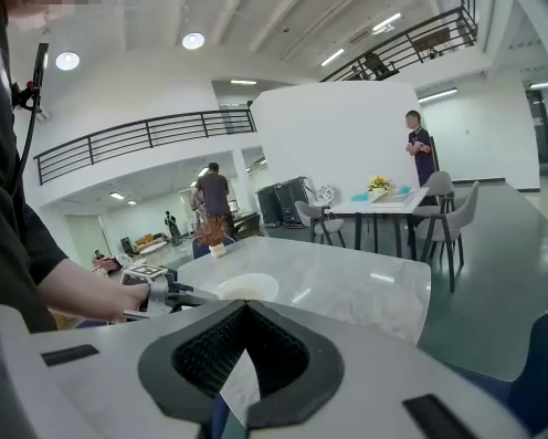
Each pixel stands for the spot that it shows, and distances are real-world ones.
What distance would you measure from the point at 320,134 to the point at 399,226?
8.915ft

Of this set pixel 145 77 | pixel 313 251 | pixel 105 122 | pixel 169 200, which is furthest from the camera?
pixel 169 200

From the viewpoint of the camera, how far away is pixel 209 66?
3.713 meters

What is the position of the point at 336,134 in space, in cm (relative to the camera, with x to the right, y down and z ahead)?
(122.9, -161.0, 298.2)

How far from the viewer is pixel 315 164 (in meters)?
3.551

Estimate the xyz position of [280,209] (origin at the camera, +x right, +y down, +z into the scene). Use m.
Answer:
(0.152, -0.243, 4.101)

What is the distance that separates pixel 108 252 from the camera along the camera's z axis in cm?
488.9

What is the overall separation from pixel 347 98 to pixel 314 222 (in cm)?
244.7

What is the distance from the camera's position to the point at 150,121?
9.858 ft

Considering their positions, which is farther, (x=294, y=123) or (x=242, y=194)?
(x=242, y=194)

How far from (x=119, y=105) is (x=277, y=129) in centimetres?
408.8

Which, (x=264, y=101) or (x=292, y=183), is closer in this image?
(x=292, y=183)

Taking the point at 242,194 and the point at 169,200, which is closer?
the point at 242,194

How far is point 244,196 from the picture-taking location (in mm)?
4580

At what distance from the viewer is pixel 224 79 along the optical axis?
4063mm

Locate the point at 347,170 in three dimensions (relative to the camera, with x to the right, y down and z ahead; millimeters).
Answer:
(1411, -911, 3066)

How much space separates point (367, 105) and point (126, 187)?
6127mm

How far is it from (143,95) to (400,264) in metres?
5.423

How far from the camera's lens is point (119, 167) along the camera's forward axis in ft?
8.829

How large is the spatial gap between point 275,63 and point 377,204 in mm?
6902

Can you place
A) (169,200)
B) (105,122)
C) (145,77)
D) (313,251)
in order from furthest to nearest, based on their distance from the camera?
(169,200) → (145,77) → (105,122) → (313,251)

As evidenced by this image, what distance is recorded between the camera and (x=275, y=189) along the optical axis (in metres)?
3.889

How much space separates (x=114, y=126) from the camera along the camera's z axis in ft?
8.279
